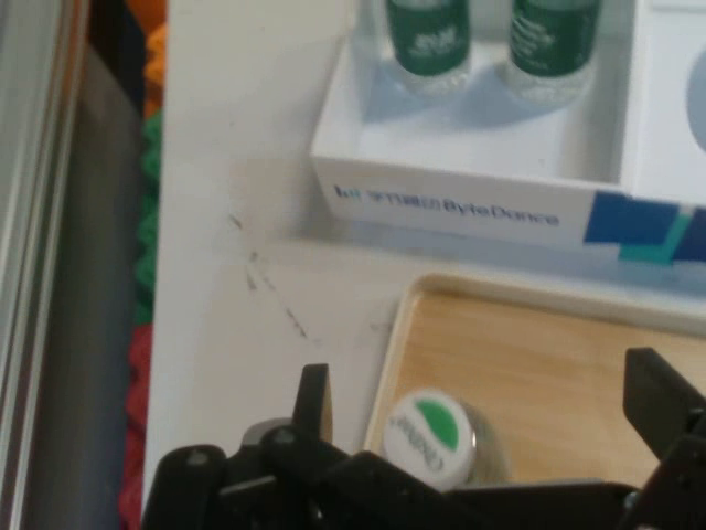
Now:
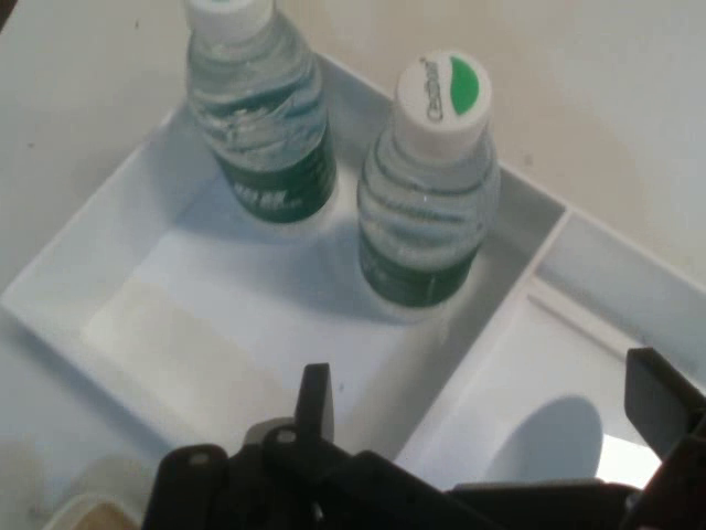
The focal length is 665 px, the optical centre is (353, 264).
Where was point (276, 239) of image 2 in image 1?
[441, 99]
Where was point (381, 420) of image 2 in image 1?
[583, 166]
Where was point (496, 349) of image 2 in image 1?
[652, 42]
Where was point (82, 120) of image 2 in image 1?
[260, 94]
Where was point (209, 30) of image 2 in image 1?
out of view
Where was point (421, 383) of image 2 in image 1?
[597, 134]
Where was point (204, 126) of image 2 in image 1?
out of view
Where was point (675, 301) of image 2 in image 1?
out of view
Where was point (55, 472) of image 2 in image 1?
[374, 295]
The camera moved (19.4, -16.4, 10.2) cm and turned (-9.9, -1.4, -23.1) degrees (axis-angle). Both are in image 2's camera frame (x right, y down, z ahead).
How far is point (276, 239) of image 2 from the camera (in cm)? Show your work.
Match in image 1: (441, 99)
Lens distortion: small
Without the rotation = (441, 99) rotated by (9.9, 1.4, 23.1) degrees = (547, 28)
Disparity in x = 547 - 276 = 271 px
Pixels from centre = 547 - 353 = 194 px
Depth = (focal length * move right - pixels from centre * move ahead) / disparity = (665 * 19.4 - 194 * 10.2) / 271 = (12901 - 1978.8) / 271 = 10922.2 / 271 = 40.3 cm
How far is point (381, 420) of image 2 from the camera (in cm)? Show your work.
Match in image 1: (583, 166)
Lens distortion: small
Without the rotation = (583, 166) rotated by (9.9, 1.4, 23.1) degrees = (652, 153)
Disparity in x = 652 - 381 = 271 px
Pixels from centre = 652 - 353 = 299 px
Depth = (focal length * move right - pixels from centre * move ahead) / disparity = (665 * 19.4 - 299 * 10.2) / 271 = (12901 - 3049.8) / 271 = 9851.2 / 271 = 36.4 cm
